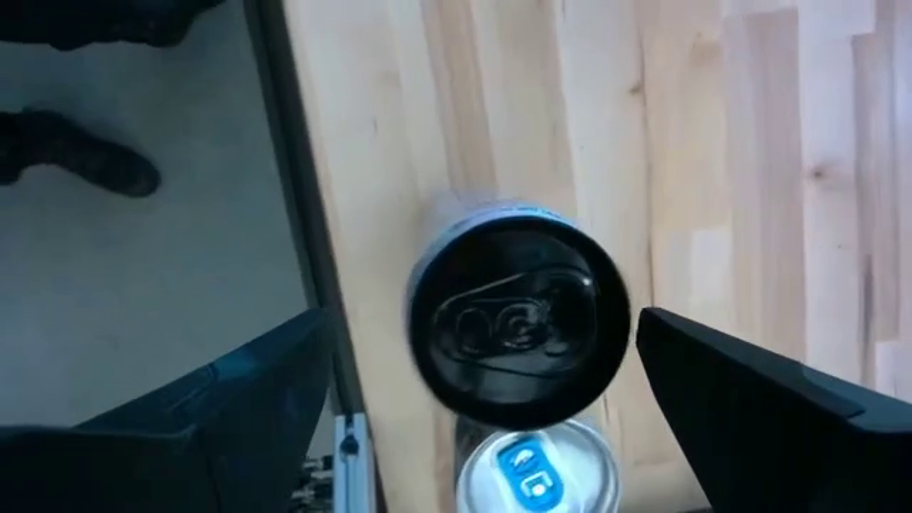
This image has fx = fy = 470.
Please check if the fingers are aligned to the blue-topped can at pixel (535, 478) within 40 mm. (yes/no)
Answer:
No.
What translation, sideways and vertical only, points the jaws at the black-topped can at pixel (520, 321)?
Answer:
6 mm right and 1 mm up.
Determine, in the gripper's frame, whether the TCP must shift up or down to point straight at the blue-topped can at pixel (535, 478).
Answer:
Down.
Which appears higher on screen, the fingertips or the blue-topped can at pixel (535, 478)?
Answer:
The fingertips.
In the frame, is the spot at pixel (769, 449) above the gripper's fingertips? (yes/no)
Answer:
No.
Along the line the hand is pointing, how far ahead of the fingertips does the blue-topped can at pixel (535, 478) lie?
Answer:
~14 mm.
